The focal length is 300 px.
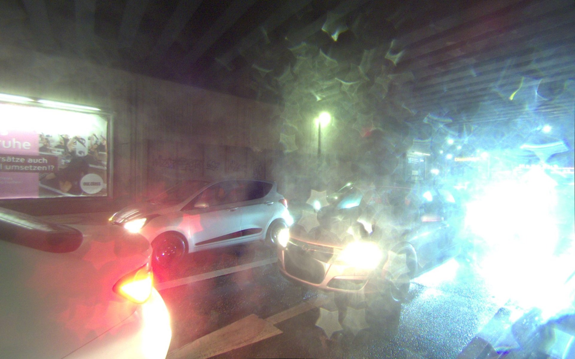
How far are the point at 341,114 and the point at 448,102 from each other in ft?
19.8

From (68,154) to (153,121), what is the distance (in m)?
2.79

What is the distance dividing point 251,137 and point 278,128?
176 cm

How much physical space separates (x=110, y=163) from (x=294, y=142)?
849cm

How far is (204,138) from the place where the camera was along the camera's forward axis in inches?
472

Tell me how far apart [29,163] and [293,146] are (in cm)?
1043

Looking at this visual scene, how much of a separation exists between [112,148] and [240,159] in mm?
5078

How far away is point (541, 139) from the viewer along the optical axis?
62.8 m

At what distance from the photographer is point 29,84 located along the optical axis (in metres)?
8.37

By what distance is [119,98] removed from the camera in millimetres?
9900

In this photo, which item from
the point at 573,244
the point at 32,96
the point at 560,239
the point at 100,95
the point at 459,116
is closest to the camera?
the point at 573,244

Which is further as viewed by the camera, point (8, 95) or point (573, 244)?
point (8, 95)

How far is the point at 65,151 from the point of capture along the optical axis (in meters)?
8.85

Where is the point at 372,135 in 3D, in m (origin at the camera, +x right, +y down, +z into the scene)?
(6.11, -2.66, 20.38)

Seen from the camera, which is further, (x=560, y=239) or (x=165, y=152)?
(x=165, y=152)

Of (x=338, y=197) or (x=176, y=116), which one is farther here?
(x=176, y=116)

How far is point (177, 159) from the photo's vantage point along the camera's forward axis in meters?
11.2

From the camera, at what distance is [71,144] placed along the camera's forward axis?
29.4ft

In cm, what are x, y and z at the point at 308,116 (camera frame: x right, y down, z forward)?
(131, -306, 1597)

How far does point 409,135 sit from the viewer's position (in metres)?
24.0

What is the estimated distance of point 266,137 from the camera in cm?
1413

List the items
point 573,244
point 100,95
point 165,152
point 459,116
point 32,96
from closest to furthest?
point 573,244, point 32,96, point 100,95, point 165,152, point 459,116

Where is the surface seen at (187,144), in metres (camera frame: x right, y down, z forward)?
(-3.72, -1.16, 11.51)
